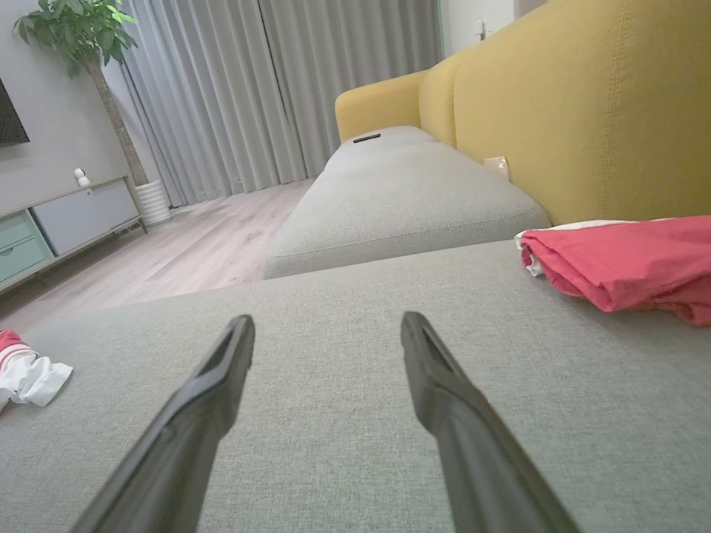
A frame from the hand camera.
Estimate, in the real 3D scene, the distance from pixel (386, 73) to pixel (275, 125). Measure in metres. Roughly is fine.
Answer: 1.2m
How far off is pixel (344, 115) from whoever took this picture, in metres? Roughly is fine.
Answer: 2.9m
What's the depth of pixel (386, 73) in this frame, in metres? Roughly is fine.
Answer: 3.5m
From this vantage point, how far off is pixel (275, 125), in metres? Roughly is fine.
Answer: 3.8m
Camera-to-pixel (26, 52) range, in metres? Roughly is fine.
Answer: 2.5m
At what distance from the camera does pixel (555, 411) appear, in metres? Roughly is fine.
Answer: 0.2m
